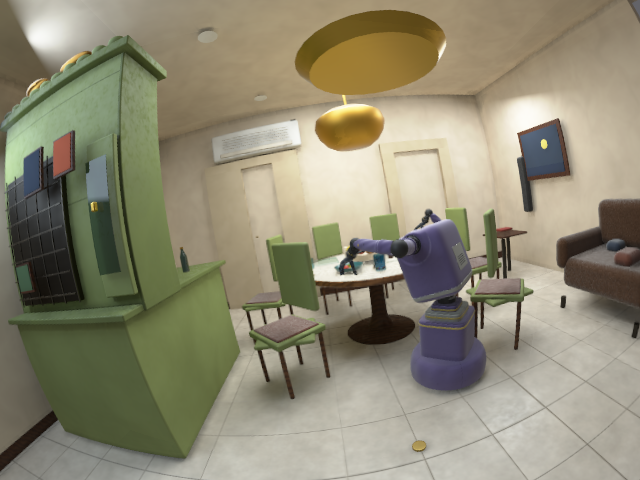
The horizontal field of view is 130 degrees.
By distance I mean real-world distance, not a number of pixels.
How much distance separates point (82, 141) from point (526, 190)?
16.305ft

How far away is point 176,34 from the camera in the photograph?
1.734 metres

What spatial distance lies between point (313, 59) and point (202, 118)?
11.802 ft

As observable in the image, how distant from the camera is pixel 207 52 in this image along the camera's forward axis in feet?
7.082

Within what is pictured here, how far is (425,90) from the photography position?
3974mm

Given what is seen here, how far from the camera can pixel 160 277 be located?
4.713 feet

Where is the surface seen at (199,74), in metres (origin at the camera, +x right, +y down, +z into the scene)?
(-1.324, -1.819, 2.522)

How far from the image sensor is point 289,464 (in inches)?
46.39

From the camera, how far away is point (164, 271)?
149.4 centimetres

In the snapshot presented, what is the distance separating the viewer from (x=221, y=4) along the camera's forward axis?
5.057ft

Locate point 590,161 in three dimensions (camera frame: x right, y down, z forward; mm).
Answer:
(3171, -920, 2110)

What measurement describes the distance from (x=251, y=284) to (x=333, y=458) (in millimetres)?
3360

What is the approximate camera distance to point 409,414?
4.713ft

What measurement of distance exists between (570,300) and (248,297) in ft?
14.529

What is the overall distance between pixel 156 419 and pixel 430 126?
199.07 inches

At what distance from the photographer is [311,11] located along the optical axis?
1862mm

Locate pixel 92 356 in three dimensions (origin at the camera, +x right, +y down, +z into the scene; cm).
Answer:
(-128.2, 65.6, 112.1)

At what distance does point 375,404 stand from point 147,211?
1.854 meters

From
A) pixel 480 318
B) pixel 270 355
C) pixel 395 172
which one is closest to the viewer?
pixel 480 318

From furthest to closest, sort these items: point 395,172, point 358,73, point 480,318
1. point 395,172
2. point 480,318
3. point 358,73

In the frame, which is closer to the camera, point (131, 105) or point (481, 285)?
point (131, 105)

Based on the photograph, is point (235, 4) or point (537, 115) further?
point (537, 115)

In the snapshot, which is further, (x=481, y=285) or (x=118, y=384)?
(x=481, y=285)
